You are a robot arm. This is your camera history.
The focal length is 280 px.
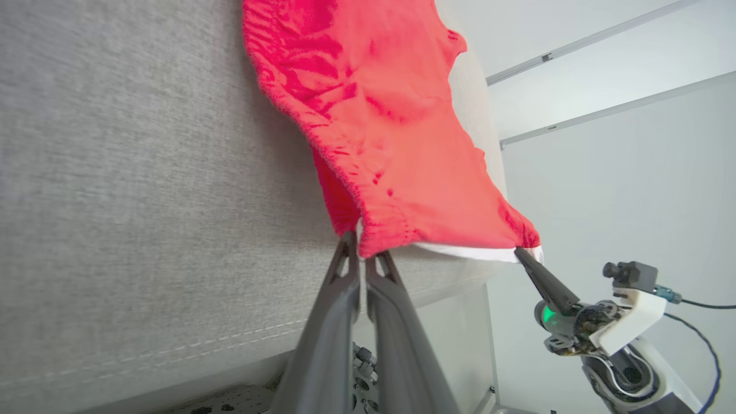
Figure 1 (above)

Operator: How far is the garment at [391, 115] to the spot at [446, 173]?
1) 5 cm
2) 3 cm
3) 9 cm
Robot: 3
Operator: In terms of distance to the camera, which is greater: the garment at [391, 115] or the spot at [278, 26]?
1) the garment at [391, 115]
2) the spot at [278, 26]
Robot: 1
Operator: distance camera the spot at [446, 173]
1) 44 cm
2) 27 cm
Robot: 2
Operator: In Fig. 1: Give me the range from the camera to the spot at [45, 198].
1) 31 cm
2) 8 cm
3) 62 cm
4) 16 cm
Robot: 2
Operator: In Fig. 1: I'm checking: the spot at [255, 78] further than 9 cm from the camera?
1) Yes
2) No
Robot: 1
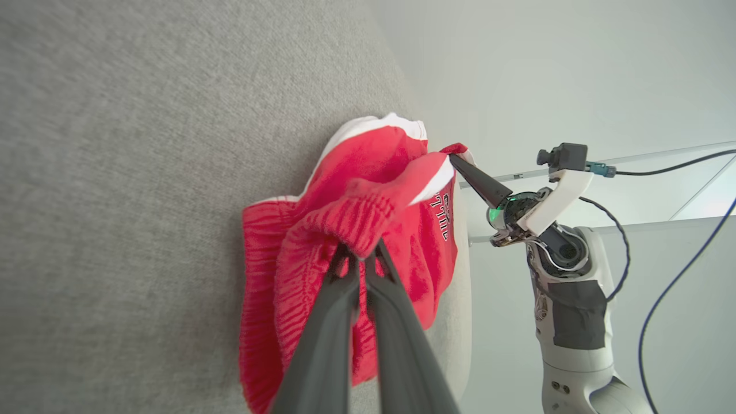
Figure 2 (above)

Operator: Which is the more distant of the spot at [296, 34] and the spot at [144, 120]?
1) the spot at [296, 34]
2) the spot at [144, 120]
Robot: 1
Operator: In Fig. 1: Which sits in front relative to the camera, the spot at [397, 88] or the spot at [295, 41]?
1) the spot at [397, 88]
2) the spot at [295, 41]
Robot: 2
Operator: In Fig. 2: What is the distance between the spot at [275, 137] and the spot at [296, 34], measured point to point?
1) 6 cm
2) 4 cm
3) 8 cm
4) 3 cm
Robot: 3
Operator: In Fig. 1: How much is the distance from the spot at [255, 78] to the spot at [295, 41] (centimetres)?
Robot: 3 cm
